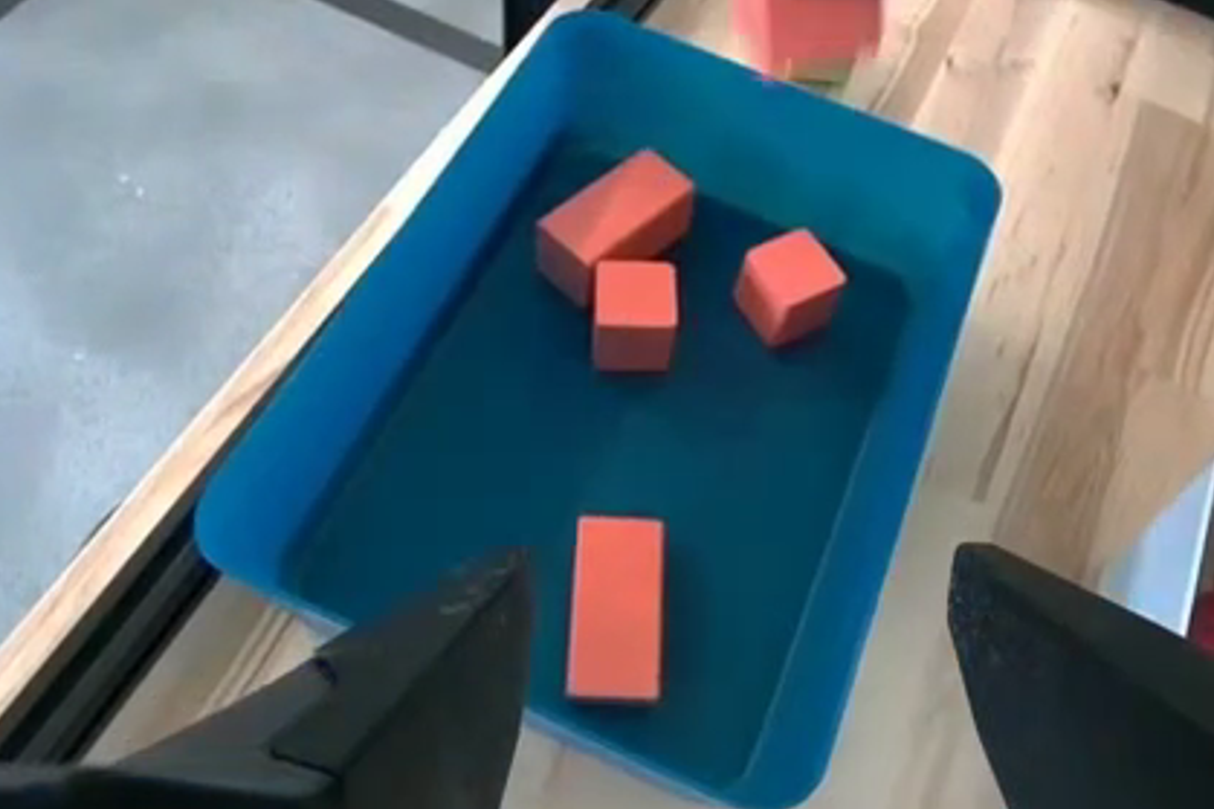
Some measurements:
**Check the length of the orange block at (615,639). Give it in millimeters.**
The true length of the orange block at (615,639), not its pixel size, is 60 mm.

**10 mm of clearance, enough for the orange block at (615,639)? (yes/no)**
No.

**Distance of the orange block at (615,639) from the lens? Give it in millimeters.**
In camera coordinates, the orange block at (615,639) has a depth of 300 mm.

